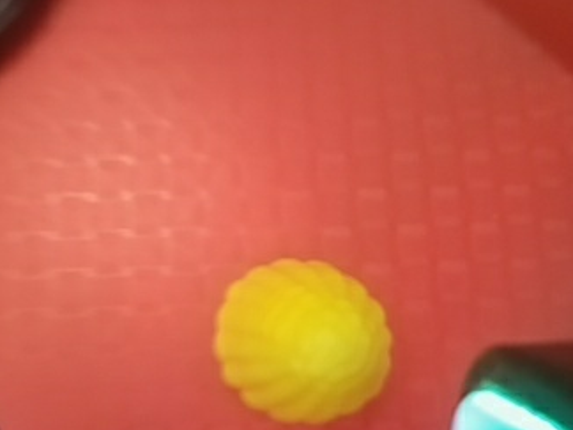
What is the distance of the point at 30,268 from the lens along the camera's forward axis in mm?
121

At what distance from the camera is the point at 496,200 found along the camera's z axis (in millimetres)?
133

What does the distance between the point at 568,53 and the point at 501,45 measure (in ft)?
0.051

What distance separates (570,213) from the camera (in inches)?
5.25

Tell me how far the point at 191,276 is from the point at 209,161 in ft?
0.085

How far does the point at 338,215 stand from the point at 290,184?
12mm

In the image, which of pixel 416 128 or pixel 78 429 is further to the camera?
pixel 416 128

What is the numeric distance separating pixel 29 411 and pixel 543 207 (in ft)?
0.393

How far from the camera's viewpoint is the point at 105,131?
12.9 cm

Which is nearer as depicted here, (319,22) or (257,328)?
(257,328)

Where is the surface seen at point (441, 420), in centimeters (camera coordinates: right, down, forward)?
(3.2, 4.2, 12.1)

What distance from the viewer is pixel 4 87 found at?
12.9 centimetres

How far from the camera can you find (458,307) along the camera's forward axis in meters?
0.127

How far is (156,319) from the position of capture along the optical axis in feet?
0.397

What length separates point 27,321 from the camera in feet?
0.389

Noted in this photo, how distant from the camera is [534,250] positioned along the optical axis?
0.430 ft

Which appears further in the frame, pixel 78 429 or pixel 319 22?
pixel 319 22

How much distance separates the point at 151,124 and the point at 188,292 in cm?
3.9

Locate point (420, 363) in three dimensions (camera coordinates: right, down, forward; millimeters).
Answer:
(28, 31, 124)

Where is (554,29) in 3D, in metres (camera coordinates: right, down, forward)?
(0.062, -0.043, 0.138)
